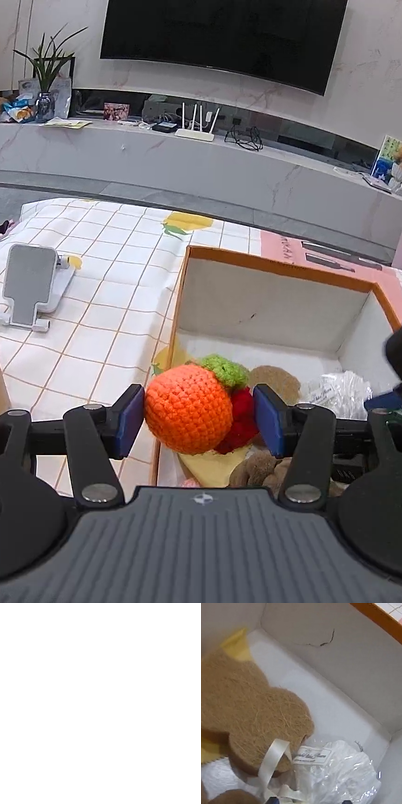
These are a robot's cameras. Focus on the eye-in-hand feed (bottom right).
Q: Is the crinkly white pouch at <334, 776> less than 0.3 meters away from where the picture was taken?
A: Yep.
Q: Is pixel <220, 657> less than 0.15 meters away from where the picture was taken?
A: Nope.
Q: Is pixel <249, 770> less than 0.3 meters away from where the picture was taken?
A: Yep.
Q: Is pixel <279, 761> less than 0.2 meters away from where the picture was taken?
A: Yep.
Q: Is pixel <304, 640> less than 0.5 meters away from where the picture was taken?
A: Yep.
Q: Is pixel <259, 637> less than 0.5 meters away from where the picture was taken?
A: Yep.
